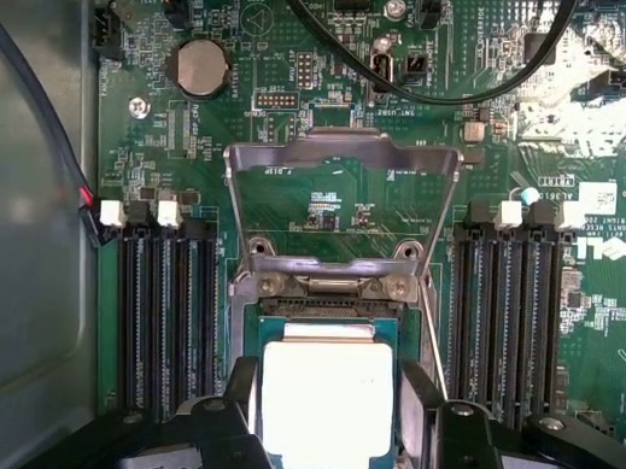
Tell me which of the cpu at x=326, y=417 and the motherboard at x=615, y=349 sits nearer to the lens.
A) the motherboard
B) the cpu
B)
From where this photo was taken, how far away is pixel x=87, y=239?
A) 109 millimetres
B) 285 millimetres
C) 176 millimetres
C)
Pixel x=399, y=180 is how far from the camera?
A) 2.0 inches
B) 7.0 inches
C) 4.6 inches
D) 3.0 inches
B)
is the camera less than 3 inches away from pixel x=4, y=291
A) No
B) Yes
A)
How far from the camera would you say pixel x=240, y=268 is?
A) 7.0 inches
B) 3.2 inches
A)
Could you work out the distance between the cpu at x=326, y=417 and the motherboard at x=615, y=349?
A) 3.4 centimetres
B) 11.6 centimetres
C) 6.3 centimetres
B)
